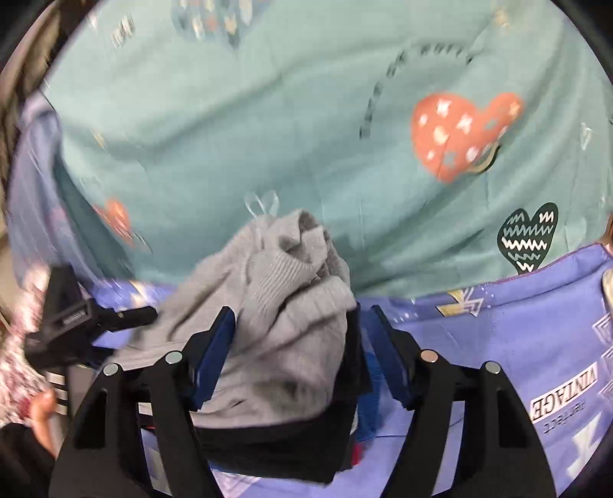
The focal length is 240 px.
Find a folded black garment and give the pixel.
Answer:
(279,449)

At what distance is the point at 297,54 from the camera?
18.6cm

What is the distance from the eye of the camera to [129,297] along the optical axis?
442mm

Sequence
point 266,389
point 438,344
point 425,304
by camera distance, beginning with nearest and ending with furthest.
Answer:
point 266,389 → point 438,344 → point 425,304

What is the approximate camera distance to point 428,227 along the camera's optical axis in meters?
0.275

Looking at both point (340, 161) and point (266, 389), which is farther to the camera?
point (340, 161)

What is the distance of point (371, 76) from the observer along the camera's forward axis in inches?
7.39

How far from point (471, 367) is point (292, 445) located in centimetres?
22.8

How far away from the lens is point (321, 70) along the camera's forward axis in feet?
0.634

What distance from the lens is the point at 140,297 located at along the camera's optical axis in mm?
441

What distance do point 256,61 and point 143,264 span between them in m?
0.490

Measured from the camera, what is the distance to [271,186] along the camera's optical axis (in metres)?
0.279

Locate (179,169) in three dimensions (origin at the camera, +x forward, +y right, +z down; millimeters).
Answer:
(282, -172, -111)

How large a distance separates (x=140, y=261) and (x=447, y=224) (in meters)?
0.612

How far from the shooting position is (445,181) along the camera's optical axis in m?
0.229

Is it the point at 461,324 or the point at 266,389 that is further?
the point at 461,324

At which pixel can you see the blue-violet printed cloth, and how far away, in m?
(497,336), 0.208 m

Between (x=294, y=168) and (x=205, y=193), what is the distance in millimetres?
130

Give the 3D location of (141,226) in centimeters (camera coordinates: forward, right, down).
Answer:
(35.9, -29.7, -4.2)

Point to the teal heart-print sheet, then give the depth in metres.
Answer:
(268, 115), 0.229 metres
